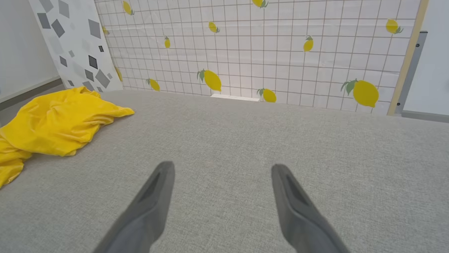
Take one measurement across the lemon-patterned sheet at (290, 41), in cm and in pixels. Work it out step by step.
Real span ≈ 120.5 cm
Edge pixels: (107, 41), (408, 41)
Span in pixels = 408 - 107 = 301 px
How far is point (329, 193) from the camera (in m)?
0.26
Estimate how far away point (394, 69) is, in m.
0.75
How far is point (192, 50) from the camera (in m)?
1.02
